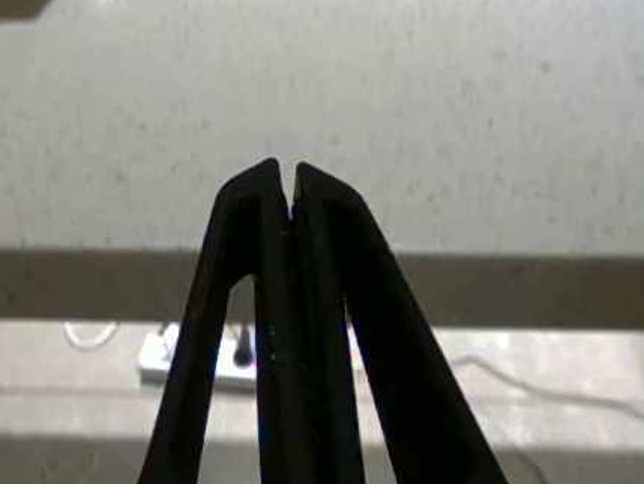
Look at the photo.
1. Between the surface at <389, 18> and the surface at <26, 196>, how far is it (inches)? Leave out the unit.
7.3
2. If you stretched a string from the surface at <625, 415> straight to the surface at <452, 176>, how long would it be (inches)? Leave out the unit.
38.8
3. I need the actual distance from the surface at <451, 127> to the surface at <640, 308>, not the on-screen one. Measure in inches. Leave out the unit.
3.7
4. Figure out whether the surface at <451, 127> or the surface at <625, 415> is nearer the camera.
surface at <451, 127>
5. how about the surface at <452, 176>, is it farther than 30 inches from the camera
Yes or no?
No.
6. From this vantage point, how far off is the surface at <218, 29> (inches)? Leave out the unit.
16.8
